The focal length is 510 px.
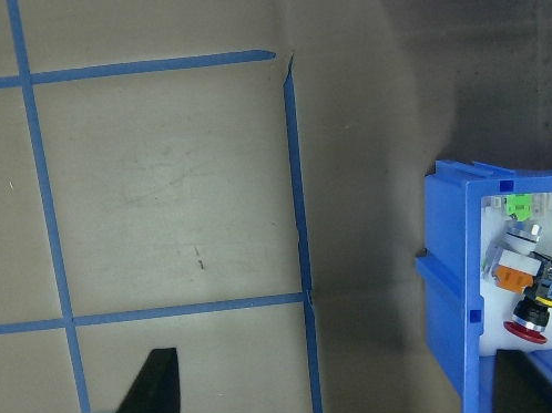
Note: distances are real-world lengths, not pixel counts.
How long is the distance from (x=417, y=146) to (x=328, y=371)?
9.62 inches

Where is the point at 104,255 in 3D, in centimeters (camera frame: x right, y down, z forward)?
(-16.7, 4.7, 50.4)

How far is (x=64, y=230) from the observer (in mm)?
499

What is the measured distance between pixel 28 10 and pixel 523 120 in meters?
0.47

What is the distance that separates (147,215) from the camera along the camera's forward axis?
0.50 metres

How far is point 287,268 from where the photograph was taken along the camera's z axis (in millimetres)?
508

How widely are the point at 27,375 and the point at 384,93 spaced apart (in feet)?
1.49

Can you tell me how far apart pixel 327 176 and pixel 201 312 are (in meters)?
0.18

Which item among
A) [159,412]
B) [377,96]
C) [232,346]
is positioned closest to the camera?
[159,412]

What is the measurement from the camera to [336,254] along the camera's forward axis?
0.51m

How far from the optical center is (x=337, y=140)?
48.4 centimetres

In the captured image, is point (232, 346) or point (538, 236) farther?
point (232, 346)

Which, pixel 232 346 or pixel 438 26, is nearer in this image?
pixel 438 26

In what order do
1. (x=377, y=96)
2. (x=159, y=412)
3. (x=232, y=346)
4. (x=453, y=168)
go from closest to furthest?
1. (x=159, y=412)
2. (x=453, y=168)
3. (x=377, y=96)
4. (x=232, y=346)

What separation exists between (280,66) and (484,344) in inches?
13.30

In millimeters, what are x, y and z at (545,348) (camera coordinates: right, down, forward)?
(270, 142, 511)

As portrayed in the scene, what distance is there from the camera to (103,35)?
46.5 cm

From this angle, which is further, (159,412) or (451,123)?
(451,123)

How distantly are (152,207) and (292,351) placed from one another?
7.94 inches

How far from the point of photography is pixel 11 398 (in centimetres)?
53.3

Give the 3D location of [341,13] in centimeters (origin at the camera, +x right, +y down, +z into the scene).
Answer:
(6.0, -17.6, 46.2)

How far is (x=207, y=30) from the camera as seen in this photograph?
464mm

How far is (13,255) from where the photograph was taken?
504 millimetres
